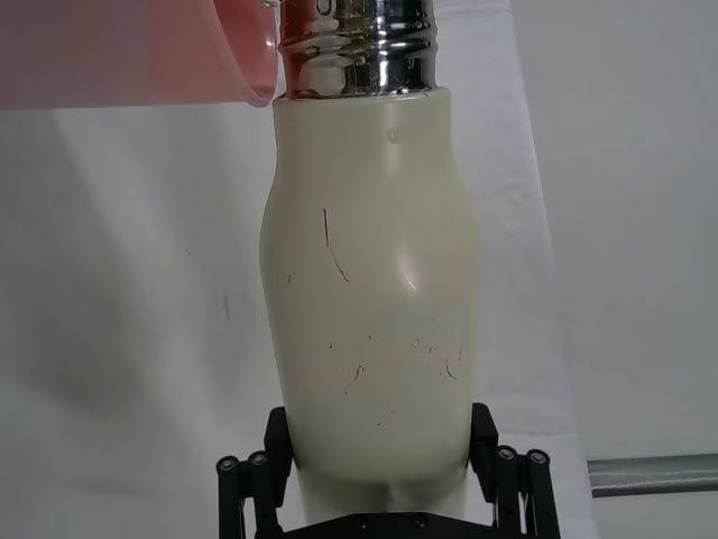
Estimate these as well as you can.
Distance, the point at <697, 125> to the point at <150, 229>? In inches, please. 28.8
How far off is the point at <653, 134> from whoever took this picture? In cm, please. 62.0
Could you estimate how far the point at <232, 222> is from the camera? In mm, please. 334
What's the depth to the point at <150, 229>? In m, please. 0.215
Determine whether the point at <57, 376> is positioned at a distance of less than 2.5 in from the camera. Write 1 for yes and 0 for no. 0
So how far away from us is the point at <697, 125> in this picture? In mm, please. 622
